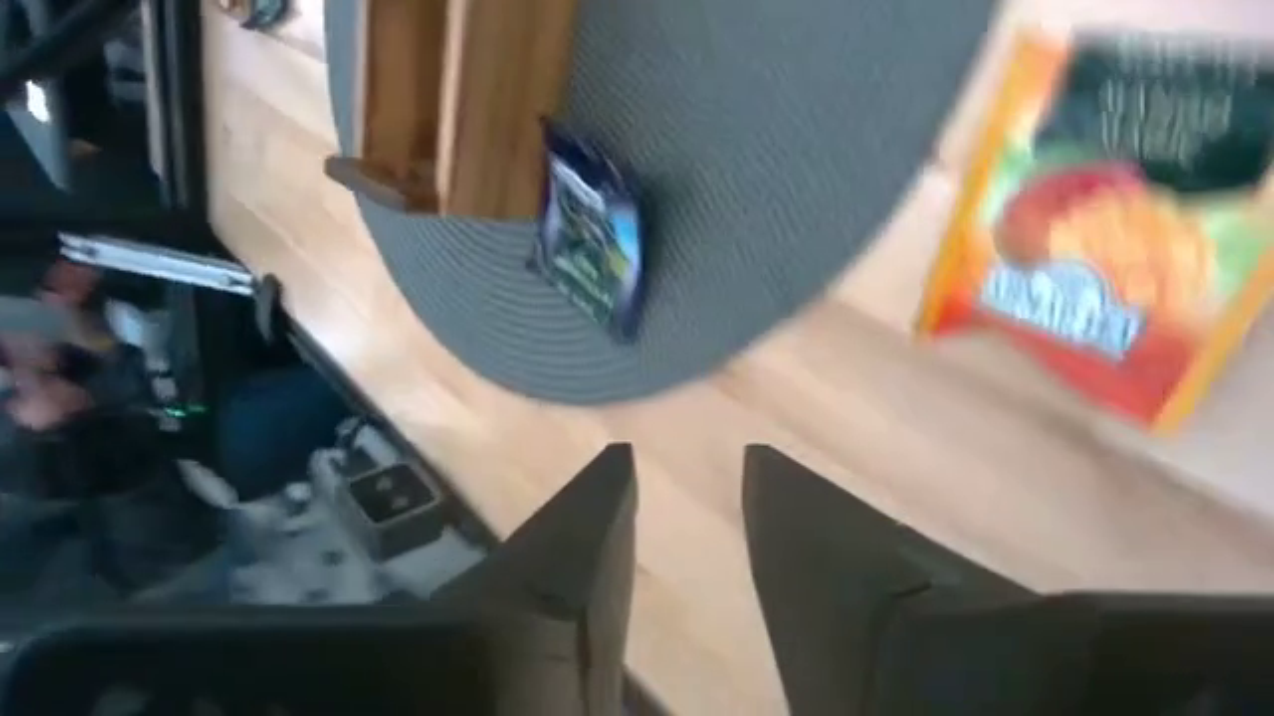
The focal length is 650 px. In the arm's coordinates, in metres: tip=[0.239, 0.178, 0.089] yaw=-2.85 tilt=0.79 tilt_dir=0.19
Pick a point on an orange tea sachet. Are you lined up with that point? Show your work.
Orange tea sachet: at (1107, 257)
Spot straight below the gripper: (932, 353)
Offset right in the image ≈ 0.035 m
Offset up in the image ≈ 0.030 m
Image right, in the arm's axes = (cos(yaw), sin(yaw)) = (cos(-2.85), sin(-2.85)) = (-0.958, -0.287)
Image up, in the arm's axes = (-sin(yaw), cos(yaw)) = (0.287, -0.958)
Move = offset right × image right + offset up × image up = 0.035 × (-0.958, -0.287) + 0.030 × (0.287, -0.958) = (-0.025, -0.039) m
Goal = tip + move = (0.239, 0.178) + (-0.025, -0.039) = (0.214, 0.139) m
Distance to move = √((-0.025)² + (-0.039)²) = 0.046 m
Lined up (within 0.02 m)? 0.046 ≥ 0.02, so no
